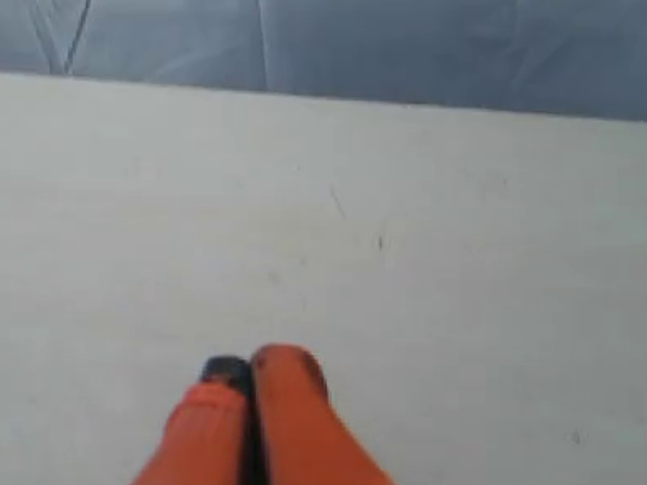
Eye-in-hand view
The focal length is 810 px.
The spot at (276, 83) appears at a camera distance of 878 mm.
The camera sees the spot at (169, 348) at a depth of 524 mm.
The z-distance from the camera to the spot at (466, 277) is 574 mm.
